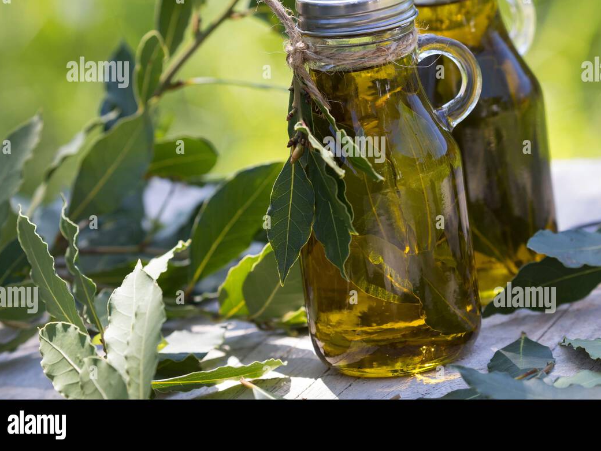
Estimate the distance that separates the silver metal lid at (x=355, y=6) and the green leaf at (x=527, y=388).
14.8 cm
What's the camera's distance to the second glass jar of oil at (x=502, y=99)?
54.5 cm
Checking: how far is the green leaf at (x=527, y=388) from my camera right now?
44.8 cm
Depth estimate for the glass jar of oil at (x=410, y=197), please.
47.9 cm
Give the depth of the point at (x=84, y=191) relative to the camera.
59.6 cm
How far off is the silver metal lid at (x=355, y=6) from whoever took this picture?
46.0 cm
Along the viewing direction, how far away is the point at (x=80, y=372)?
45.7 cm
